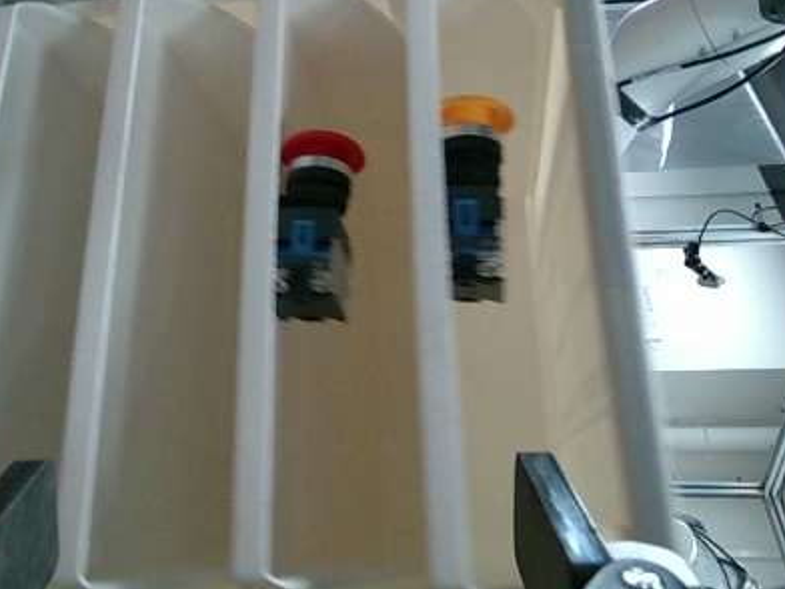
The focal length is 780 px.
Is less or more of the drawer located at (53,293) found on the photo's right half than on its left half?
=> less
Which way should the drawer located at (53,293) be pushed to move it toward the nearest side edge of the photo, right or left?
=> left
